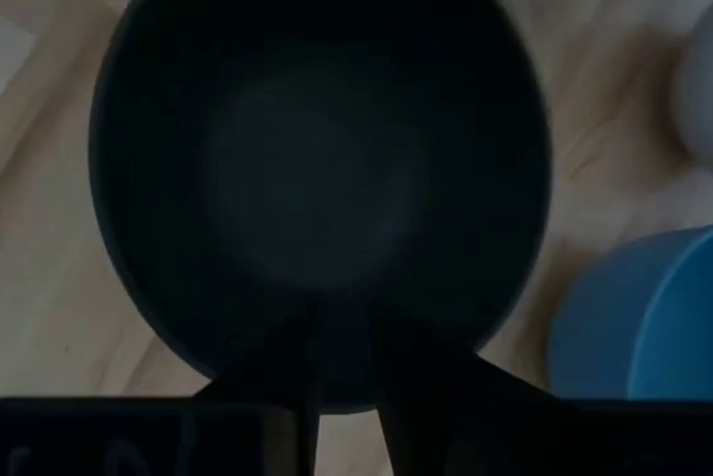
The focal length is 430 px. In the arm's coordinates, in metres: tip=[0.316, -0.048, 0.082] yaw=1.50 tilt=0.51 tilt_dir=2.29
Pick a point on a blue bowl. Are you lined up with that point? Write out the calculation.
Blue bowl: at (639, 339)
Spot straight below the gripper: (277, 292)
Gap right in the picture ≈ 0.152 m
Gap up in the picture ≈ -0.023 m
Picture right, in the arm's axes = (cos(yaw), sin(yaw)) = (cos(1.50), sin(1.50)) = (0.071, 0.997)
Picture up, in the arm's axes = (-sin(yaw), cos(yaw)) = (-0.997, 0.071)
Move = gap right × picture right + gap up × picture up = 0.152 × (0.071, 0.997) + (-0.023) × (-0.997, 0.071) = (0.034, 0.150) m
Target = tip + move = (0.316, -0.048) + (0.034, 0.150) = (0.350, 0.102) m
Distance to move = √(0.034² + 0.150²) = 0.154 m
Lined up (within 0.02 m)? 0.154 ≥ 0.02, so no
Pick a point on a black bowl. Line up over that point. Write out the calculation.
Black bowl: at (320, 150)
Spot straight below the gripper: (277, 292)
Gap right in the picture ≈ 0.018 m
Gap up in the picture ≈ 0.057 m
Picture right, in the arm's axes = (cos(yaw), sin(yaw)) = (cos(1.50), sin(1.50)) = (0.071, 0.997)
Picture up, in the arm's axes = (-sin(yaw), cos(yaw)) = (-0.997, 0.071)
Move = gap right × picture right + gap up × picture up = 0.018 × (0.071, 0.997) + 0.057 × (-0.997, 0.071) = (-0.056, 0.022) m
Target = tip + move = (0.316, -0.048) + (-0.056, 0.022) = (0.260, -0.026) m
Distance to move = √((-0.056)² + 0.022²) = 0.060 m
Lined up to begin with (within 0.02 m)? 0.060 ≥ 0.02, so no
